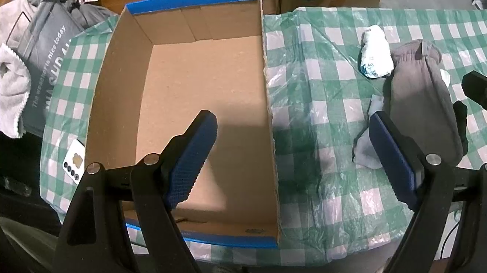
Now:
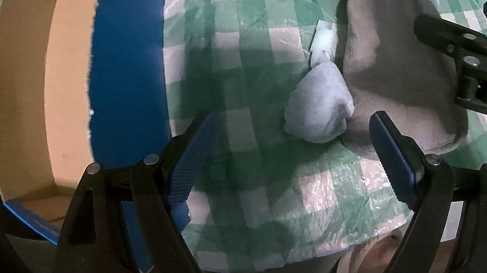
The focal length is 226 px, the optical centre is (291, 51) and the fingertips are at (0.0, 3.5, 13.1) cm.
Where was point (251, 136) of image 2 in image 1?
[334, 165]
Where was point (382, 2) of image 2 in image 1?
[413, 83]
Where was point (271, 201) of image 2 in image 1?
[342, 208]
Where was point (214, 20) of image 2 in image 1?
[310, 93]
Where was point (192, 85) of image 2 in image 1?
[295, 133]
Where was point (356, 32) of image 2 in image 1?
[397, 103]
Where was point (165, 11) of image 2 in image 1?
[269, 81]
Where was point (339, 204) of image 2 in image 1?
[384, 210]
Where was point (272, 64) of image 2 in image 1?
[345, 122]
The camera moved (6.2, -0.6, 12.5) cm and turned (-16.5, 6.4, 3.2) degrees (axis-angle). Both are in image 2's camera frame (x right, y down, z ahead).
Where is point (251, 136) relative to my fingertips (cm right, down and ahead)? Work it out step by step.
Same point in image 1: (334, 165)
Lens distortion: too large to triangulate
Depth ≈ 17.4 cm
Right of the camera ≈ -3.3 cm
Down from the camera ≈ 7.0 cm
From the fingertips = (right, down, depth) − fingertips = (-3.3, 7.0, 17.4) − (0.0, 3.5, 13.1) = (-3.3, 3.5, 4.3) cm
If I closed now, would that point be between the fingertips? no
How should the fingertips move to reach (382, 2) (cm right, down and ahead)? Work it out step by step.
Same point in image 1: (413, 83)
Lens distortion: too large to triangulate
Depth ≈ 19.1 cm
Right of the camera ≈ 8.3 cm
Down from the camera ≈ -4.5 cm
From the fingertips = (right, down, depth) − fingertips = (8.3, -4.5, 19.1) − (0.0, 3.5, 13.1) = (8.3, -8.0, 6.0) cm
If I closed now, would that point be between the fingertips? no
